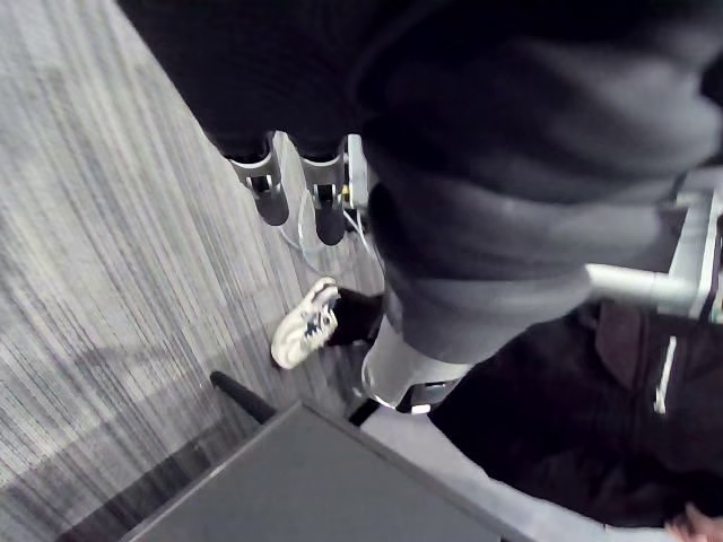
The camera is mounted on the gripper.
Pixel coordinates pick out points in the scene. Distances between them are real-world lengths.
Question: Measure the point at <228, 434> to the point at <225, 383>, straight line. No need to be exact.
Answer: about 6 inches

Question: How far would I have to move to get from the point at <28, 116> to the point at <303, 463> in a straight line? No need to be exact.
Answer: about 22 inches

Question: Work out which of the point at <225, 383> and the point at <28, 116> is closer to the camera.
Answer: the point at <28, 116>

